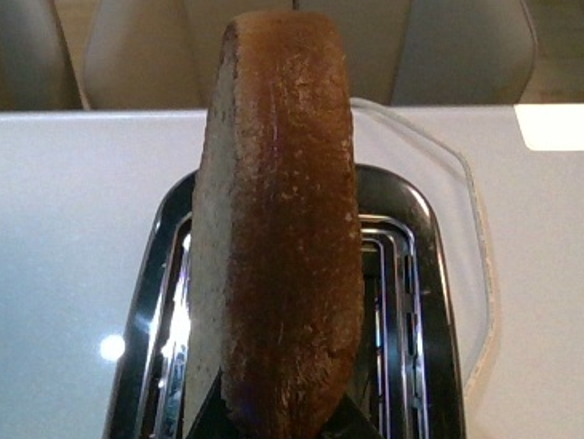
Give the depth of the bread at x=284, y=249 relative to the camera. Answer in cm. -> 8.1 centimeters.
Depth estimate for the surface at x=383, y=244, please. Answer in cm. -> 33.1 centimeters.
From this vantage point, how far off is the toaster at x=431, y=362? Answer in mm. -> 292 millimeters.
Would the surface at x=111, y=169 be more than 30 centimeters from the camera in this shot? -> Yes.
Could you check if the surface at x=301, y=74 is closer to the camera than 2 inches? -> No.
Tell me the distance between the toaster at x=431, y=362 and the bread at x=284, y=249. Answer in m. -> 0.228 meters.
